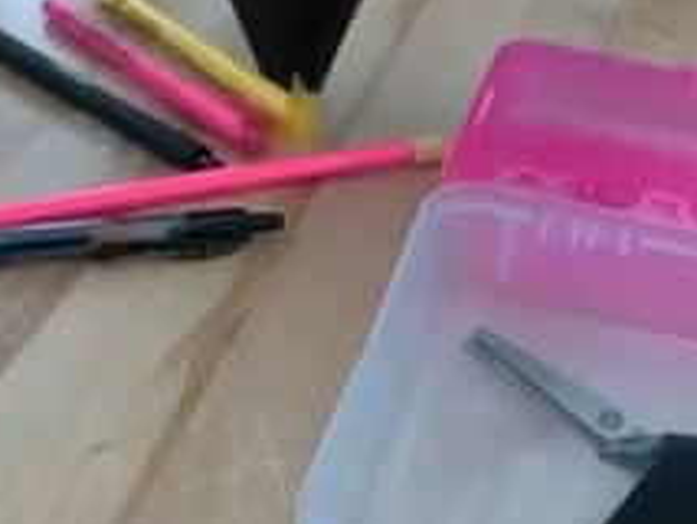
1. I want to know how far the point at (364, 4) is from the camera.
49.7 cm
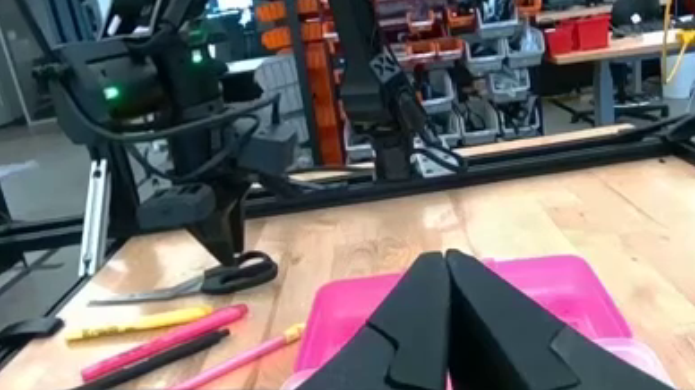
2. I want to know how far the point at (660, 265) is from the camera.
47.0 cm
